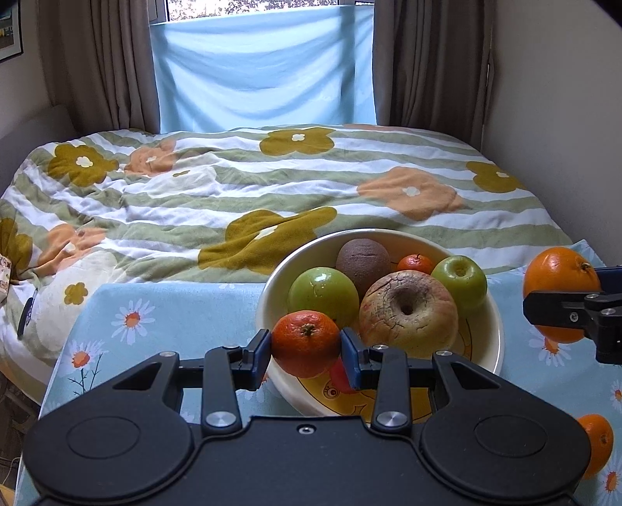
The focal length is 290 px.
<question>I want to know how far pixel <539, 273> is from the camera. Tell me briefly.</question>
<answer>Somewhere near 12.5 centimeters.</answer>
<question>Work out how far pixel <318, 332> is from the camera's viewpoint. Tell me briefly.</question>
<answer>13.8 centimeters from the camera.</answer>
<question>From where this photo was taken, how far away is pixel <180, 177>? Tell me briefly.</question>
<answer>Somewhere near 83.9 centimeters.</answer>
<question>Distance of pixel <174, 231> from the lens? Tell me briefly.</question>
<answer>Maybe 66.2 centimeters.</answer>
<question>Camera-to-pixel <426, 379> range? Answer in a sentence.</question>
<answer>Its depth is about 9.4 centimeters.</answer>
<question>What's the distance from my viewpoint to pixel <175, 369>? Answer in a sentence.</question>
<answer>The depth is 8.8 centimeters.</answer>
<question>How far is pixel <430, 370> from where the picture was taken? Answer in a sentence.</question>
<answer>The camera is 9.3 centimeters from pixel <430, 370>.</answer>
